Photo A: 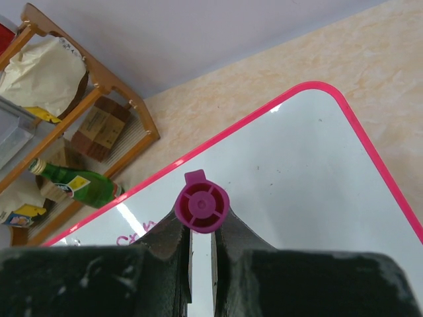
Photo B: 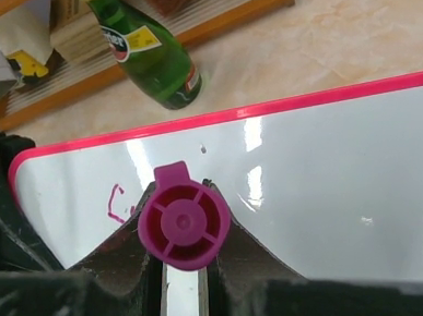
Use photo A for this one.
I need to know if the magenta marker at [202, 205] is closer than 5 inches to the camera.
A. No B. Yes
B

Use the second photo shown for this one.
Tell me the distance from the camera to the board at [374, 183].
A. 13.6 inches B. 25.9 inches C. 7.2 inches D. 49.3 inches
C

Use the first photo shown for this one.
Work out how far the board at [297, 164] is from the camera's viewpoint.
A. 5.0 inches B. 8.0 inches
B

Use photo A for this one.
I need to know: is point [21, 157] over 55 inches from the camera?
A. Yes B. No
B

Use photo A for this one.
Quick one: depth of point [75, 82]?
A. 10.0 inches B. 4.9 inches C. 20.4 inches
C

